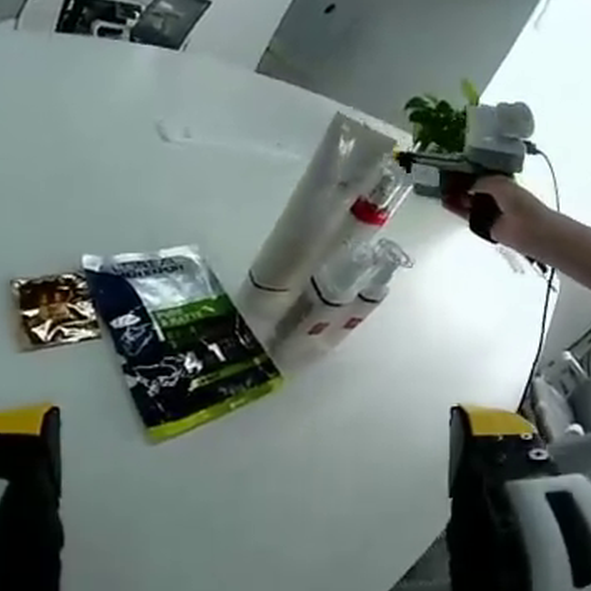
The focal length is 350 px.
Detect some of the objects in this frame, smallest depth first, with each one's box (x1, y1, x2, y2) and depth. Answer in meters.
- shiny brown packet: [12, 273, 102, 350]; 0.224 m
- white tube: [250, 113, 396, 291]; 0.228 m
- clear bottle: [325, 240, 413, 346]; 0.248 m
- blue green packet: [83, 246, 281, 441]; 0.248 m
- clear bottle: [270, 245, 376, 370]; 0.262 m
- clear bottle: [328, 158, 413, 251]; 0.269 m
- green potted plant: [405, 78, 479, 153]; 0.914 m

